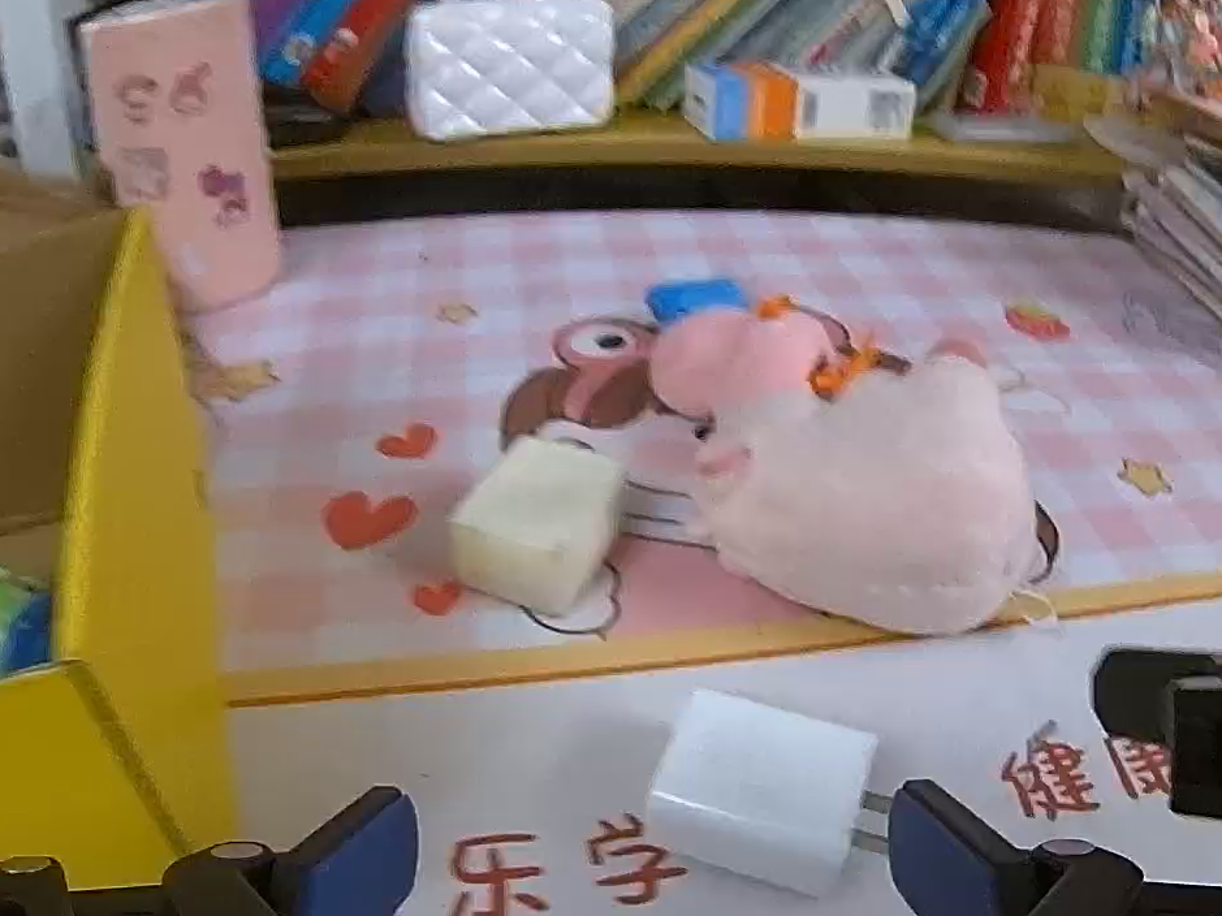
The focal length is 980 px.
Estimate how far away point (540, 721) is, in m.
0.274
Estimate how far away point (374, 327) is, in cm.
44.1
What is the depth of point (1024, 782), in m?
0.264
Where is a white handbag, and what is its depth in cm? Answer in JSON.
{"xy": [491, 64], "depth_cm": 50.8}
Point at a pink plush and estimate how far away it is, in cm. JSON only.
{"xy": [881, 505], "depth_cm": 26.4}
